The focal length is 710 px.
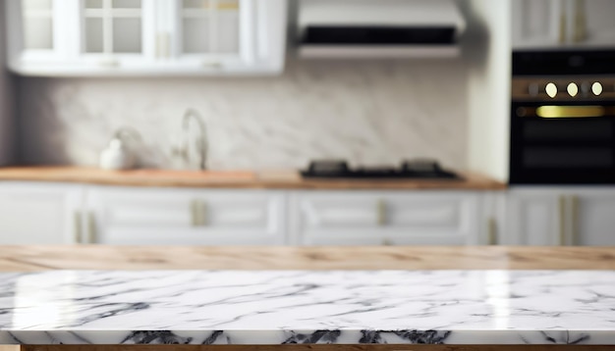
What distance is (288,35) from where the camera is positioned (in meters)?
4.05

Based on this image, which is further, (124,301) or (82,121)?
(82,121)

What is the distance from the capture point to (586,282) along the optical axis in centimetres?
140

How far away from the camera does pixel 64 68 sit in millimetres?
3742

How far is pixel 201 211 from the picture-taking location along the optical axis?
3455mm

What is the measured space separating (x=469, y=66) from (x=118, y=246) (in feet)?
9.13

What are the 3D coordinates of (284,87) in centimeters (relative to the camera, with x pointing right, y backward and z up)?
(-13, -412, 51)

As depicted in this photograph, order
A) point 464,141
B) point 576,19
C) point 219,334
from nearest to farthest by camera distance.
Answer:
point 219,334 < point 576,19 < point 464,141

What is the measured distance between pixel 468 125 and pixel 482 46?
0.51 meters

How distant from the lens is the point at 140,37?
376cm

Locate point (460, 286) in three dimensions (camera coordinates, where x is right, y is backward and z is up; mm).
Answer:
(292, -1356, -213)

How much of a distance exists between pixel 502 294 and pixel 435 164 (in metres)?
2.50

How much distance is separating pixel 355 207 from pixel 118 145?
138 cm

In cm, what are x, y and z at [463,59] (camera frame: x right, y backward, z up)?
(90, -410, 67)

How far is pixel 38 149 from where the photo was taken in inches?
165

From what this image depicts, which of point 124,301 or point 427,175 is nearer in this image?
point 124,301

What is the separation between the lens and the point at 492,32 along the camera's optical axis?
12.0 feet

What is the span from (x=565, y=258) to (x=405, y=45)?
7.10 ft

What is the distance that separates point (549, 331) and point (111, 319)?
2.22 ft

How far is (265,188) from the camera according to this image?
344cm

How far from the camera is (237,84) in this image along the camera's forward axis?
13.5 ft

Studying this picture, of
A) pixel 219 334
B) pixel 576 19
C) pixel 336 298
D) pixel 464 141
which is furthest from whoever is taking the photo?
pixel 464 141

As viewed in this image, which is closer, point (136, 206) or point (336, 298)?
point (336, 298)
